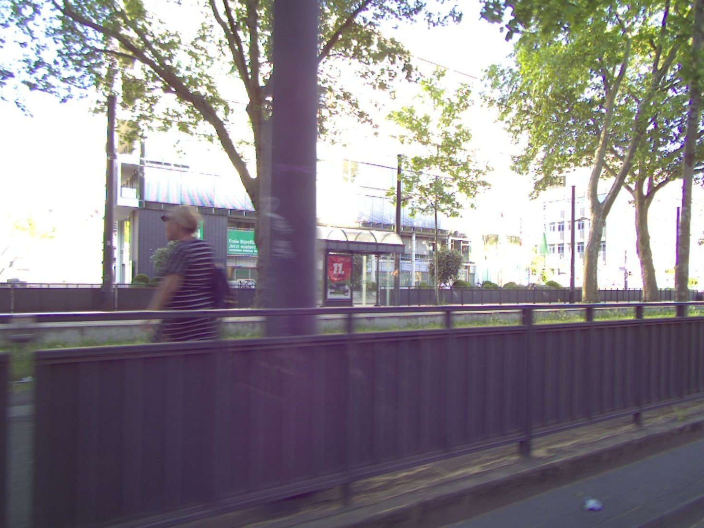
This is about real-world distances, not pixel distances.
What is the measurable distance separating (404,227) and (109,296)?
4077cm

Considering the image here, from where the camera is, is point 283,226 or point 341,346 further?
point 341,346

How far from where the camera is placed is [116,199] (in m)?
34.6

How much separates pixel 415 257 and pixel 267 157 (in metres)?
52.2

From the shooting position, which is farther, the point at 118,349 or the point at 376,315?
the point at 376,315

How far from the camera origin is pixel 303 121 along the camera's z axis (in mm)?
2538

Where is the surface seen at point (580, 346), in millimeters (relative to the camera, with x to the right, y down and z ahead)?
(1686, 589, 3604)

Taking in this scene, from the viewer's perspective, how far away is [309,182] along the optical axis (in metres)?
2.58

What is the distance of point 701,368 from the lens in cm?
462

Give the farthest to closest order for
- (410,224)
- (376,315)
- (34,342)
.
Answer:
1. (410,224)
2. (376,315)
3. (34,342)

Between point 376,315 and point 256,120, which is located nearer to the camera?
point 256,120

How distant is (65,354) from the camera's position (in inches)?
288

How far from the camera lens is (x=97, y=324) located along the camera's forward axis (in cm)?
1021

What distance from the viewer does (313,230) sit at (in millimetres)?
2500

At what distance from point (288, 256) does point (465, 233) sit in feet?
192

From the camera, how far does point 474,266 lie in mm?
59584

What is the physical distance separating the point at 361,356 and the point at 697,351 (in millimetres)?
4768

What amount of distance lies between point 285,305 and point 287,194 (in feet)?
1.91

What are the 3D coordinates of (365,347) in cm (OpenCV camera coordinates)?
(24, 155, 912)

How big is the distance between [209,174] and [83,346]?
106 feet

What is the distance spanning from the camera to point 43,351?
7618 millimetres

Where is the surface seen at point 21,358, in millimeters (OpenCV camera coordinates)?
(-5201, 1420, 7071)

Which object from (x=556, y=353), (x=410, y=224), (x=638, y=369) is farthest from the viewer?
(x=410, y=224)
